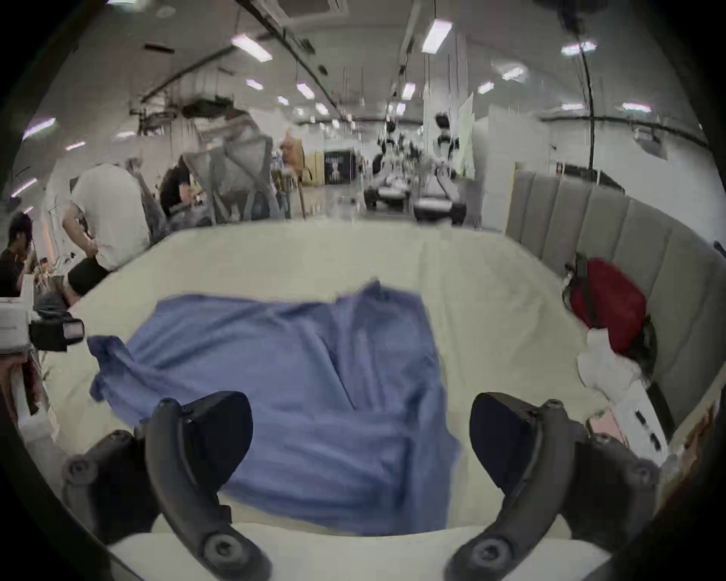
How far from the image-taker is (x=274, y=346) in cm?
31.7

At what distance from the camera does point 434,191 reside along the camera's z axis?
3.085 m

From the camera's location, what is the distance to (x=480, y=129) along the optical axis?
2199mm

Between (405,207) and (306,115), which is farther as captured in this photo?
(306,115)

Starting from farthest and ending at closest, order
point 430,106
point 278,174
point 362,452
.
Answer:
point 430,106 → point 278,174 → point 362,452

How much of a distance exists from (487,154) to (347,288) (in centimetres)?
291.0

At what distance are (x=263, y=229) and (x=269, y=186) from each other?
0.366m

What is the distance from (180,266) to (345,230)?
64.7cm

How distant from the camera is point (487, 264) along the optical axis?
599mm

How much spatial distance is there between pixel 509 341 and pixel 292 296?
44.2 cm

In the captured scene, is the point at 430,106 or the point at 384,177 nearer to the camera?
the point at 384,177

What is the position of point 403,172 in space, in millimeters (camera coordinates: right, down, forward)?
(685, -2015, 3281)

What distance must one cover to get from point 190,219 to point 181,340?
156.6 cm

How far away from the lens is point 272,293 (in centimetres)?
45.4

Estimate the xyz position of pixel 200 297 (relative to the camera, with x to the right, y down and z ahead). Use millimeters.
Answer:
(-380, 15, 413)

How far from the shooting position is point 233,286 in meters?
0.475

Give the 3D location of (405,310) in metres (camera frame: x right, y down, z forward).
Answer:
(0.077, 0.036, 0.382)

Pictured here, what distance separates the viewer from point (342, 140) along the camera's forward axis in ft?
19.655

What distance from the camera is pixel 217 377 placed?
25.4cm

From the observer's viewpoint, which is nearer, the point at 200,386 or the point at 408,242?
the point at 200,386

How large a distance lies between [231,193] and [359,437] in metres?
1.282

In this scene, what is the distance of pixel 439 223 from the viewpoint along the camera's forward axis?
2.581 m

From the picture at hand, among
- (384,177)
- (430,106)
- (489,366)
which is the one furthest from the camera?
(430,106)
